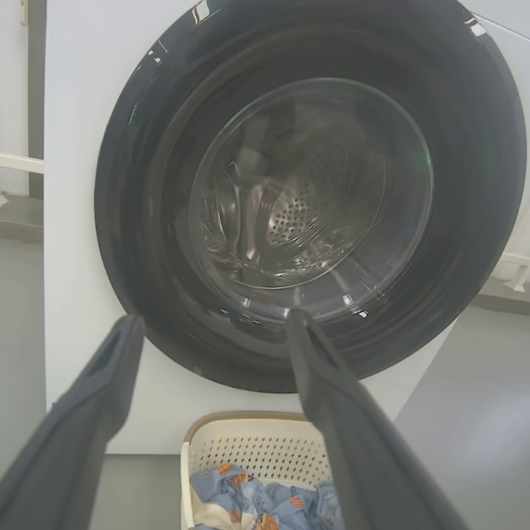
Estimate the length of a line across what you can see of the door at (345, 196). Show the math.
Physical span ~ 45.7 cm
Edges: (95, 196), (521, 196)
Apparent span = 521 - 95 = 426 px
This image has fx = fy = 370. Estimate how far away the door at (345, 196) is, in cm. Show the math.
Distance from the camera = focal length * physical span / apparent span = 370 * 45.7 / 426 = 39.7 cm
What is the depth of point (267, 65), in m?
0.332
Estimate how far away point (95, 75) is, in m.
0.325
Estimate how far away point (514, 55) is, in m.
0.376
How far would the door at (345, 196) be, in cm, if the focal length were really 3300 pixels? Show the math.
Distance from the camera = focal length * physical span / apparent span = 3300 * 45.7 / 426 = 354.0 cm
